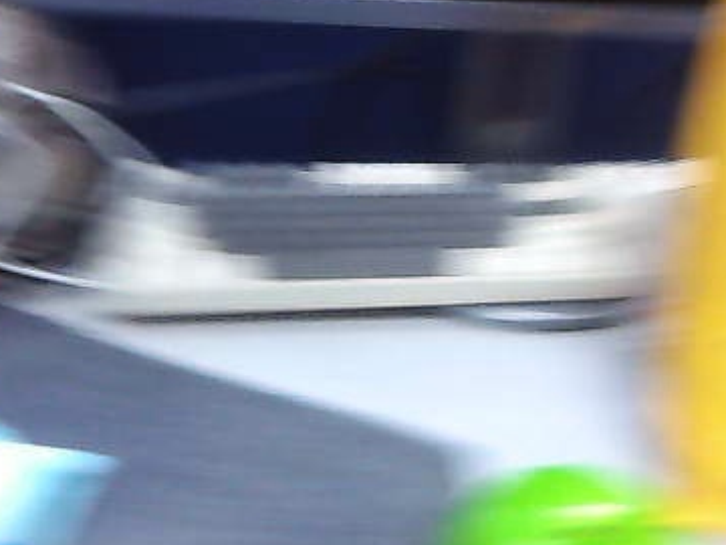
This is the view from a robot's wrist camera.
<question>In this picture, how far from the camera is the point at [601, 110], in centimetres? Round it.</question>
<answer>67</answer>
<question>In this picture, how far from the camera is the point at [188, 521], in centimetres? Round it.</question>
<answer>34</answer>
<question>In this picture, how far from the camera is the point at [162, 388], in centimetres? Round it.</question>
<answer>42</answer>
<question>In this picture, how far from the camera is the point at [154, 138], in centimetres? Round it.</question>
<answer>64</answer>
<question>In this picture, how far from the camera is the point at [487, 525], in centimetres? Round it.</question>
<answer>29</answer>
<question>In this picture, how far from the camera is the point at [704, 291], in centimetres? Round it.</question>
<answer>35</answer>
